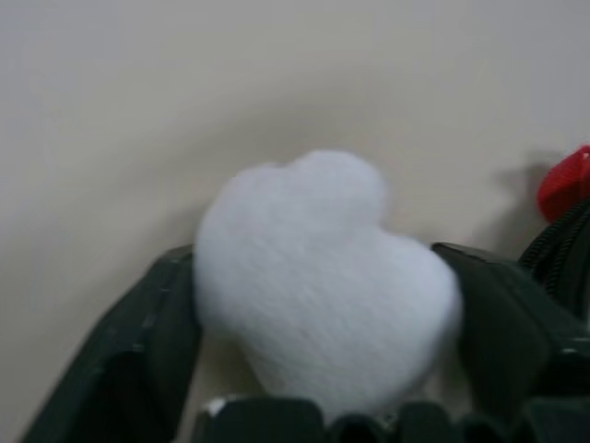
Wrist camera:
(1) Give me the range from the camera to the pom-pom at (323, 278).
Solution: Around 7.4cm.
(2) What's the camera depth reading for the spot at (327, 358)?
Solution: Around 7.2cm.
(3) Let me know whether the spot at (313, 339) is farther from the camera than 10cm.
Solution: No.
